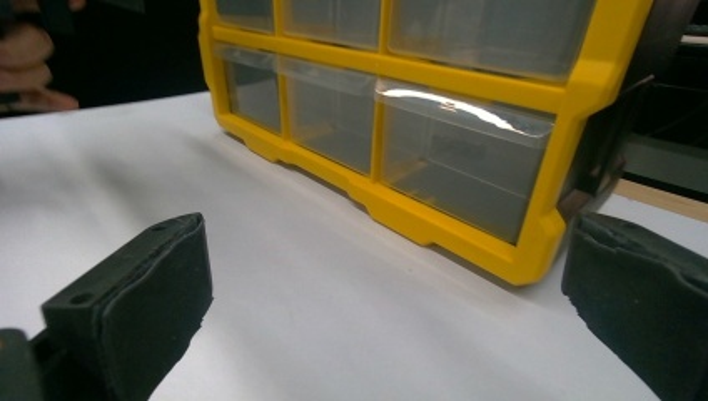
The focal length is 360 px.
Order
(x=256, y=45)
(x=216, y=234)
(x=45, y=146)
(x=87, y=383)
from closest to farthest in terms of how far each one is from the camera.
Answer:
(x=87, y=383)
(x=216, y=234)
(x=256, y=45)
(x=45, y=146)

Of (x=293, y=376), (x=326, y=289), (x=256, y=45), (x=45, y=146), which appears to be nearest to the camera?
(x=293, y=376)

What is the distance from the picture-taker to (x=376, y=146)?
0.27 meters

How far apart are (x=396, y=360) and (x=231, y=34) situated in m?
0.34

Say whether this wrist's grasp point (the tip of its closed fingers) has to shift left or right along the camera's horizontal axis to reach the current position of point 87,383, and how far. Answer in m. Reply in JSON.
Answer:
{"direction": "left", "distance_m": 0.052}

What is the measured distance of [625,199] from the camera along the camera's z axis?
0.33m

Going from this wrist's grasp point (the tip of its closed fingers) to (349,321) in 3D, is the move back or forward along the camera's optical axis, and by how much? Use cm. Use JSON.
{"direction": "forward", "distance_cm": 8.9}

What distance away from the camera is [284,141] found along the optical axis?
1.190ft

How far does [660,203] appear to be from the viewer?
328mm

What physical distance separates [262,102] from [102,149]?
0.19m

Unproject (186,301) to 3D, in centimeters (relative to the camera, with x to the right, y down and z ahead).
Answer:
(-3.6, 2.2, 7.9)

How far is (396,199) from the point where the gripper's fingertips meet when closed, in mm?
159

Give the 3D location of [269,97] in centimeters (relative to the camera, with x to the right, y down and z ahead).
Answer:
(-8.4, -10.2, 36.2)

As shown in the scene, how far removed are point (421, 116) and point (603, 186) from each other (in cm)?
13.3

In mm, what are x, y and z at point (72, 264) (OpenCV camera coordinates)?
(-183, 42, 234)

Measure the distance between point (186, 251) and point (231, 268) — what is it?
0.17 m

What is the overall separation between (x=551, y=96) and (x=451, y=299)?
12.4 cm

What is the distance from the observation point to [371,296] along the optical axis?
0.718ft

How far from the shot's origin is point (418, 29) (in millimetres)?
218

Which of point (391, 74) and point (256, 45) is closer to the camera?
point (391, 74)

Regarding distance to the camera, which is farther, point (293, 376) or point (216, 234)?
point (216, 234)

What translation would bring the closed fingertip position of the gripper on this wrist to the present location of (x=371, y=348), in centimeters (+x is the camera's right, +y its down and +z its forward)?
(0.1, 7.0, 7.5)

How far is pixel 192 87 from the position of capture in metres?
0.64

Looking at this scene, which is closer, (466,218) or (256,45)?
(466,218)

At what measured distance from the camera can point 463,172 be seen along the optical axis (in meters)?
0.23

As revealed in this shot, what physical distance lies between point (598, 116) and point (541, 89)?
0.189ft

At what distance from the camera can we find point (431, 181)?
0.25 meters
